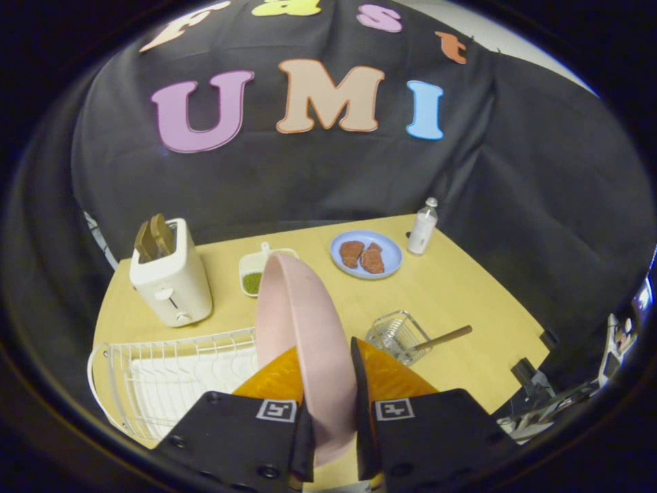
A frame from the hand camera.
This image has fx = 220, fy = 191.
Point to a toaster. (172,281)
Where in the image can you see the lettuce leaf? Not in view.
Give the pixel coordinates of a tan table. (441,287)
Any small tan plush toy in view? No.
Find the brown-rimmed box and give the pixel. Not in view.
